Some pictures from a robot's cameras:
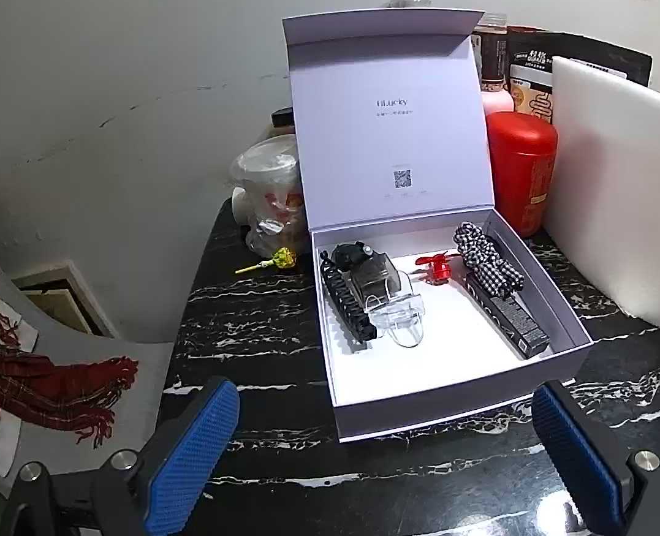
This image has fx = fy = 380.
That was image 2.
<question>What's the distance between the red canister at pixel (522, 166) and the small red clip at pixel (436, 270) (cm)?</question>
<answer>16.4 cm</answer>
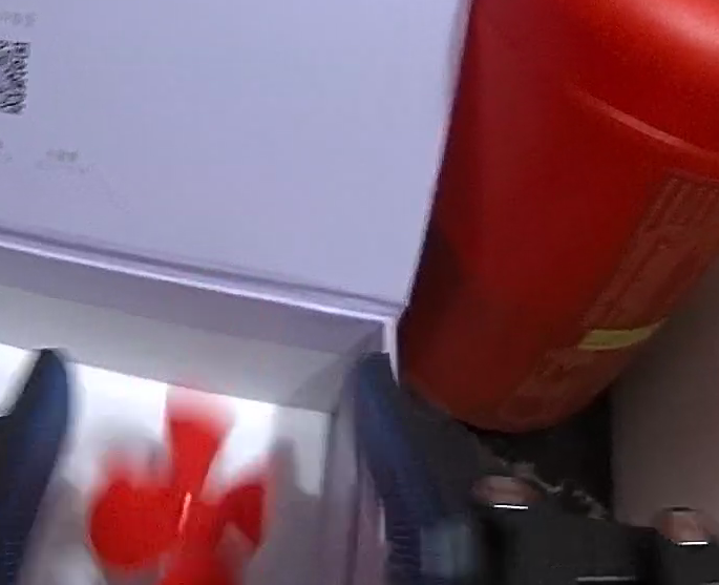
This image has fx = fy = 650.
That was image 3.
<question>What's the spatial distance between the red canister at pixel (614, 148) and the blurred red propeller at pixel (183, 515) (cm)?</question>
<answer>13.7 cm</answer>
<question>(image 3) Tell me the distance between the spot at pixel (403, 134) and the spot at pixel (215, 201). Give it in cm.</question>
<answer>4.7 cm</answer>
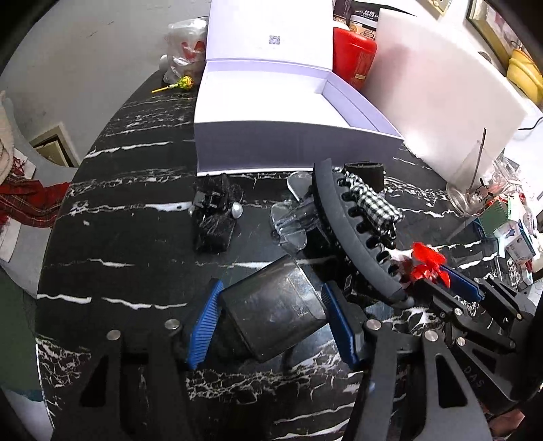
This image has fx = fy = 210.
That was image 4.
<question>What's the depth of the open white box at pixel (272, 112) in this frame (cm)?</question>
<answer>26.2 cm</answer>
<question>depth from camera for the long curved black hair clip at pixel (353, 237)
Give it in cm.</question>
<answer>12.8 cm</answer>
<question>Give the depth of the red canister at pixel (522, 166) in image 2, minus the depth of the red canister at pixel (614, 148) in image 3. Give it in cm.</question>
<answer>26.4 cm</answer>
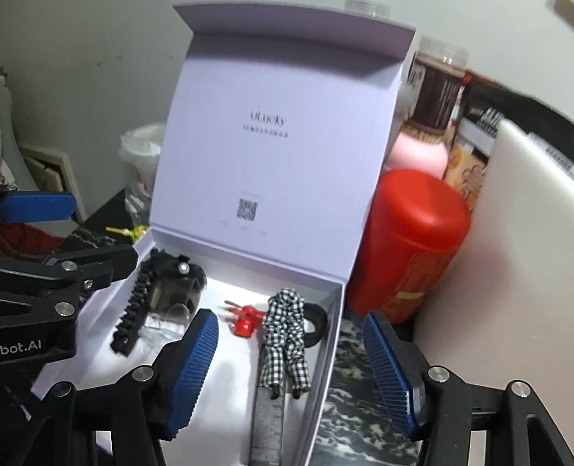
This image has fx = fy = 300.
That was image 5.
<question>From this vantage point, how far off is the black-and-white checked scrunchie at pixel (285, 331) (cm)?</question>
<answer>25.2 cm</answer>
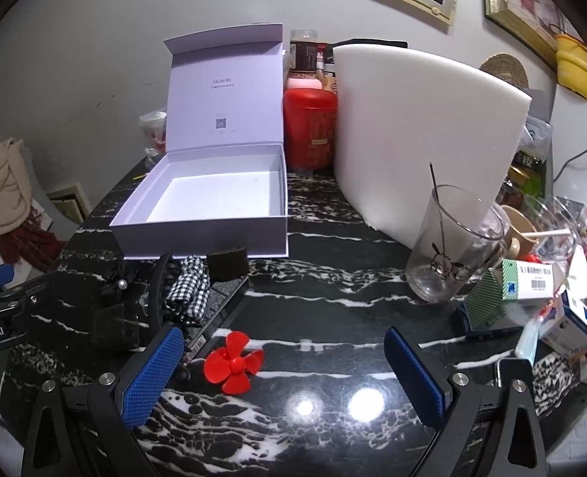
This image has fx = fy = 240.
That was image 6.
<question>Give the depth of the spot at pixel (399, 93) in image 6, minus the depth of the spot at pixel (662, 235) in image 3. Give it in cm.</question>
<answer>8.8 cm</answer>
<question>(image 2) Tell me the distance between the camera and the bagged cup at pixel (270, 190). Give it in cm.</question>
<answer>42.5 cm</answer>
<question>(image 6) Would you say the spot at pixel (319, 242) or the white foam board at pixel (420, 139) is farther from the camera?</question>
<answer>the spot at pixel (319, 242)</answer>
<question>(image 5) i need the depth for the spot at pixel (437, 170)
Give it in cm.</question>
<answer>30.1 cm</answer>
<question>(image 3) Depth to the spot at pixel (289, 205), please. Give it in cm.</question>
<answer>15.3 cm</answer>
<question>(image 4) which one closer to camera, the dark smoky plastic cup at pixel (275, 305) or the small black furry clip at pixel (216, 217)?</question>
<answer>the dark smoky plastic cup</answer>
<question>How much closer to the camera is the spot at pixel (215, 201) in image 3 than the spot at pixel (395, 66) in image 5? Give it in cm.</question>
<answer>8.4 cm</answer>
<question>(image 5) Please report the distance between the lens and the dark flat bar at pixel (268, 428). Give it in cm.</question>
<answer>20.3 cm</answer>
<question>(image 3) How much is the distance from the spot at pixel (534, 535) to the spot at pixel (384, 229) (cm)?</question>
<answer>9.2 cm</answer>
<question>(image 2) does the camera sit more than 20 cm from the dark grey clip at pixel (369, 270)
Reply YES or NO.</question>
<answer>YES</answer>
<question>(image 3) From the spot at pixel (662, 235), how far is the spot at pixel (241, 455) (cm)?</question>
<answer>13.3 cm</answer>
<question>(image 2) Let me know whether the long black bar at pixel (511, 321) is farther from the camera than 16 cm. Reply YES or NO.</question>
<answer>YES</answer>
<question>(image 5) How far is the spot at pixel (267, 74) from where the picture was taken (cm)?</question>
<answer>25.8 cm</answer>
